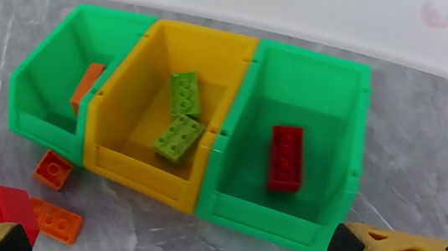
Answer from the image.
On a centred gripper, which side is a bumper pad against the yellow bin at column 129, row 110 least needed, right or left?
right
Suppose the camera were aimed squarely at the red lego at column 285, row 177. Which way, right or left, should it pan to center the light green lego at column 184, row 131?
left
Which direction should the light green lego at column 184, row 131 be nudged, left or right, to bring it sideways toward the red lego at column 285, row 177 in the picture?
right
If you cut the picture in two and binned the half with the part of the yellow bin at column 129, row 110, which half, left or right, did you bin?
left
